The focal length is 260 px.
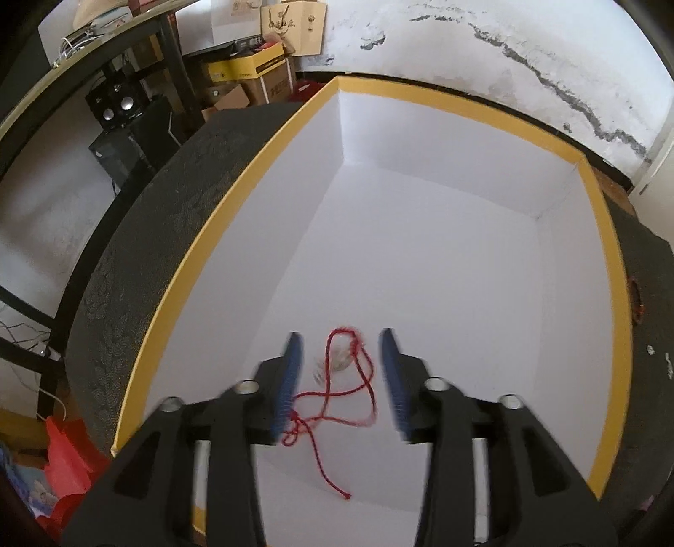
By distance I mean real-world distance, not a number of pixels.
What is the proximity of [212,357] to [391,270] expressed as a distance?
149mm

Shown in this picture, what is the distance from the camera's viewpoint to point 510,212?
8.97 inches

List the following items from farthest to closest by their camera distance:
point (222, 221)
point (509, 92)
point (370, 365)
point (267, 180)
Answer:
point (509, 92), point (370, 365), point (267, 180), point (222, 221)

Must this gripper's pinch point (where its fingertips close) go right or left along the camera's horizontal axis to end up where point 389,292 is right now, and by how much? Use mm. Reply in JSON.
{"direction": "right", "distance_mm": 41}

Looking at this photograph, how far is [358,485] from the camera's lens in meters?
0.136

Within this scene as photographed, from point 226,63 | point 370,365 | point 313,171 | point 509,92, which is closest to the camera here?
point 370,365

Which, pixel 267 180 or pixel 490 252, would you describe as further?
pixel 490 252

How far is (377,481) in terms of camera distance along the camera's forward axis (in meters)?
0.137

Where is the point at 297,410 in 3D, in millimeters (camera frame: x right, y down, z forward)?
(-28, 98, 164)

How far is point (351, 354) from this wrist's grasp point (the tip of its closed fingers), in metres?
0.057

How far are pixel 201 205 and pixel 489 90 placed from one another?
1.503 metres

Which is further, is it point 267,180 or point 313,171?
point 313,171

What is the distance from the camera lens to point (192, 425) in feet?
0.197

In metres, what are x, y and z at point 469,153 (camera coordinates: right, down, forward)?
(0.121, -0.110, 0.198)

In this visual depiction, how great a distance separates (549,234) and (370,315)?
19.8 centimetres

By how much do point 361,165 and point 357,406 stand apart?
0.233 meters

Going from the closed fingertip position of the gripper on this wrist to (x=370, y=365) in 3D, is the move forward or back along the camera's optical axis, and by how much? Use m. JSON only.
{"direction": "forward", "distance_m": 0.045}

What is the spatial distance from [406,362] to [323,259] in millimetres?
139

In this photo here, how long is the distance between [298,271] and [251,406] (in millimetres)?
151

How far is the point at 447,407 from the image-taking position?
6.4 cm

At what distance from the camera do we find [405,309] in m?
0.194

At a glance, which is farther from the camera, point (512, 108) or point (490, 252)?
point (512, 108)

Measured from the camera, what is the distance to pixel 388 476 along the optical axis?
0.138m

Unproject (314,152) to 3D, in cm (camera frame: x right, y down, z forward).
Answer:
(-1.9, -9.7, 19.4)

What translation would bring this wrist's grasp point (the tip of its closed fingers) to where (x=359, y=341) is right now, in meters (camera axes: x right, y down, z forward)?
(0.017, 0.016, 0.054)

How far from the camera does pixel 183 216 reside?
25.9 centimetres

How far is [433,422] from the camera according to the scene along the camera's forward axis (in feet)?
0.209
